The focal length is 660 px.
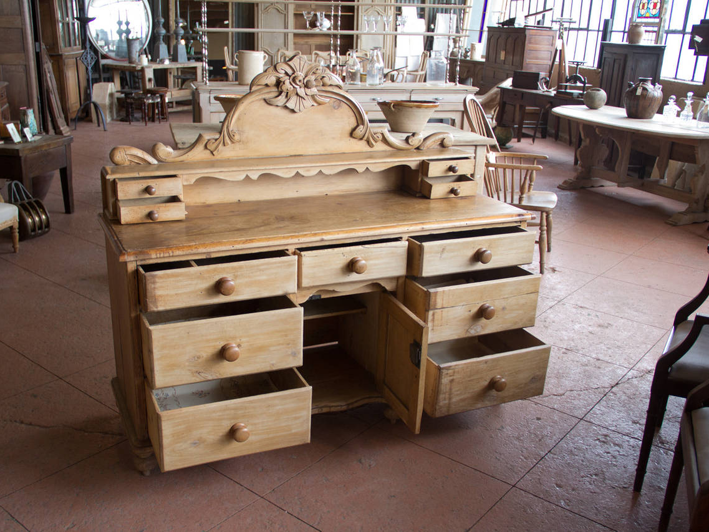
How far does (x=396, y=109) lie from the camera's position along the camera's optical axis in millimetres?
2810

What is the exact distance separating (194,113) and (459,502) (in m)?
3.95

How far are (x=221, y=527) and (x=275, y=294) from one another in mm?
712

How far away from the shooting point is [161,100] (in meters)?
9.60

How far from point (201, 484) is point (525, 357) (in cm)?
120

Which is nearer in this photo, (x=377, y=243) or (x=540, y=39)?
(x=377, y=243)

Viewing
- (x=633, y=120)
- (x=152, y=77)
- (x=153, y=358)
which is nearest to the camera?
(x=153, y=358)

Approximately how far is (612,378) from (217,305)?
176 cm

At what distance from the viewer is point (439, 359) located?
2.59 m

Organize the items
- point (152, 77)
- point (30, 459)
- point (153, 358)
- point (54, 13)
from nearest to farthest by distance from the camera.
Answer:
point (153, 358) < point (30, 459) < point (54, 13) < point (152, 77)

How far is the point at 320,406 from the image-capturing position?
2.39 meters

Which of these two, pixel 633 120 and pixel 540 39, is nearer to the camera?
pixel 633 120

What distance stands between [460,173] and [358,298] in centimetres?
64

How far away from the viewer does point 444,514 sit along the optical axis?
2046 mm

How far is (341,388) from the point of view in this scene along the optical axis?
98.9 inches

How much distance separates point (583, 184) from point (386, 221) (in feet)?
16.2

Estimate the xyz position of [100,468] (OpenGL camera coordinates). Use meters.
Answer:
(-0.86, -0.68, -2.19)

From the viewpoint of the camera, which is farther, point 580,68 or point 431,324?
point 580,68

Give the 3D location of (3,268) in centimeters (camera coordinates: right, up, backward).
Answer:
(-214, -2, -396)

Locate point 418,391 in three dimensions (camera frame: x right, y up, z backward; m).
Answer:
(0.21, -0.42, -2.21)

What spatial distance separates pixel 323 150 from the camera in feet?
7.95

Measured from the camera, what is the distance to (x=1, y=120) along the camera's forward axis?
5.59 m

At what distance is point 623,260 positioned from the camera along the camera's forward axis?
452 cm
